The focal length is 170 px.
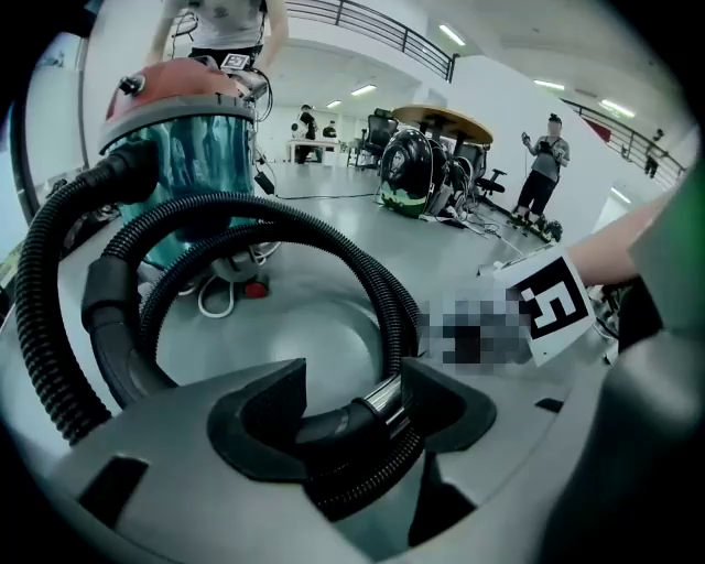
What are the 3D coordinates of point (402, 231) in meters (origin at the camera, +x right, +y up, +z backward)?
(0.210, 0.200, -0.676)

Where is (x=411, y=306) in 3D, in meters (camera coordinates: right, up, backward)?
(0.095, -0.045, -0.260)

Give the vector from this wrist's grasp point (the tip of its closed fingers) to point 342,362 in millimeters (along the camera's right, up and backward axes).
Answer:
(-25, -76, -130)

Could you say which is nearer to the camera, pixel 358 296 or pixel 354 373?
pixel 354 373

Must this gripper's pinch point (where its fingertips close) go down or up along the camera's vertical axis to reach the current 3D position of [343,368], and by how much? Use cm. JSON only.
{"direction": "down", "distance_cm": 8.2}

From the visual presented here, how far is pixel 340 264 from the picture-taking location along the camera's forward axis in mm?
431

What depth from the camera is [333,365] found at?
23.5 centimetres

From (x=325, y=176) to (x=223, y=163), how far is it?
5.436 ft

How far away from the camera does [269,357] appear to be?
226 mm

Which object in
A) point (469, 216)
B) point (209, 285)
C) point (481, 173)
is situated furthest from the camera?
point (481, 173)

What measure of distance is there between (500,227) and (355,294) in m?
1.90

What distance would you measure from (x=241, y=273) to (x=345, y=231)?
1.339ft

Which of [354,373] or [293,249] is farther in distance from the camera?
[293,249]

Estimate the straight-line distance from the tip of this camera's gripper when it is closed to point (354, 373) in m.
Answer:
0.15

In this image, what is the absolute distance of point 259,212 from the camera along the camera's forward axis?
9.29 inches

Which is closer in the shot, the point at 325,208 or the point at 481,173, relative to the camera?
the point at 325,208

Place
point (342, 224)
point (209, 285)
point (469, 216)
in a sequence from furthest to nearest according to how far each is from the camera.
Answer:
point (469, 216), point (342, 224), point (209, 285)

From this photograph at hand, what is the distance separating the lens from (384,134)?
2.32 metres

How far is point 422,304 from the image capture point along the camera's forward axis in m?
0.36

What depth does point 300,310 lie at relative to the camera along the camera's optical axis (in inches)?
11.95

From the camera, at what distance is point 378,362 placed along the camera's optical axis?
247mm

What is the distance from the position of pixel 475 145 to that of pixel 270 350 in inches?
163.80

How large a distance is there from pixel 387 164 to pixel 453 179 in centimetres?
40.8

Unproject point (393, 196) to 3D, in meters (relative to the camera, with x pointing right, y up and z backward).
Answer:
(0.214, 0.432, -0.808)

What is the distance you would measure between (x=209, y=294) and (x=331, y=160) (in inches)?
171.47

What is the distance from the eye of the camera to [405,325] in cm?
24.8

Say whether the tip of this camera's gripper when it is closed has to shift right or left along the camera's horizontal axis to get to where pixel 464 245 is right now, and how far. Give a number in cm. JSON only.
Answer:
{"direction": "right", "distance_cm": 52.4}
